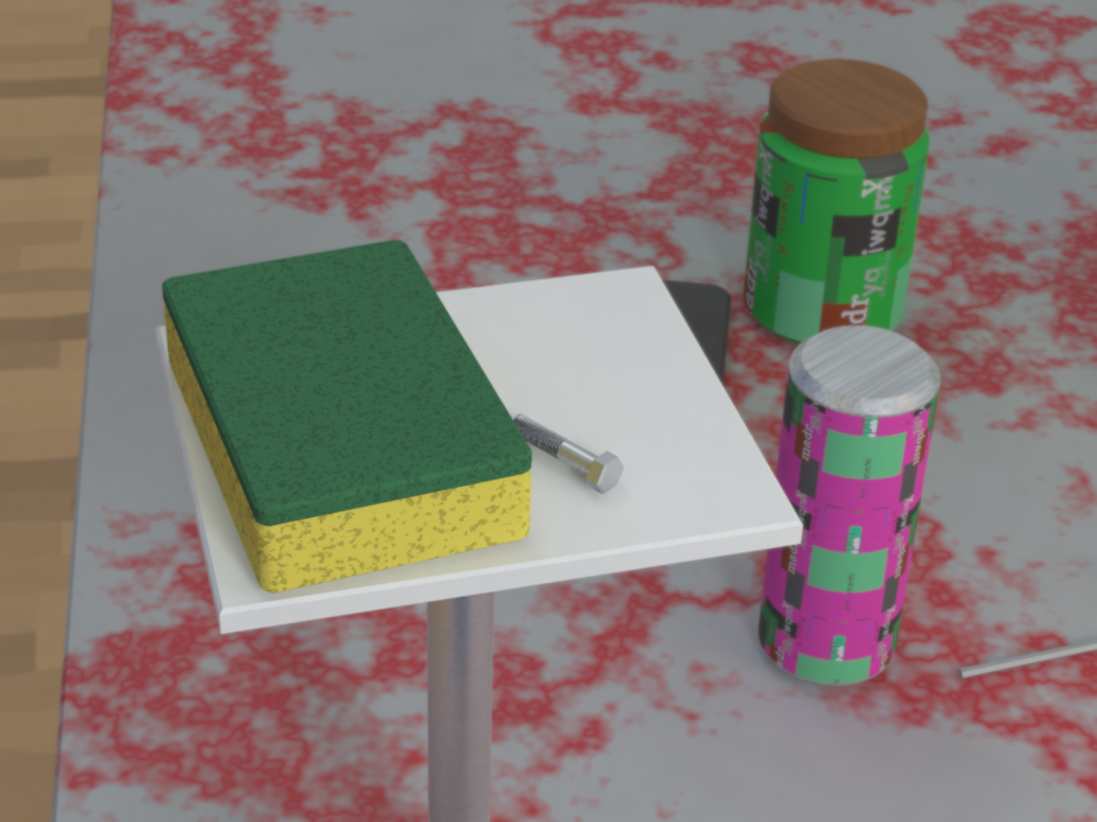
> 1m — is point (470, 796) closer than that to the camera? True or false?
True.
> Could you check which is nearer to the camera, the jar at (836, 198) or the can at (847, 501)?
can
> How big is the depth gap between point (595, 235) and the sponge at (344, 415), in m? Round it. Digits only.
0.54
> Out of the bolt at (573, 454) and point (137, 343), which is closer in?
bolt at (573, 454)
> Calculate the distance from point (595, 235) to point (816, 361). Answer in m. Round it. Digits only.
0.34
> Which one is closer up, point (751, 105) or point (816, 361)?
point (816, 361)
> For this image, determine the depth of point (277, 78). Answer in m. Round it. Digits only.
1.20
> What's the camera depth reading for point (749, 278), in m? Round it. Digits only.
1.00
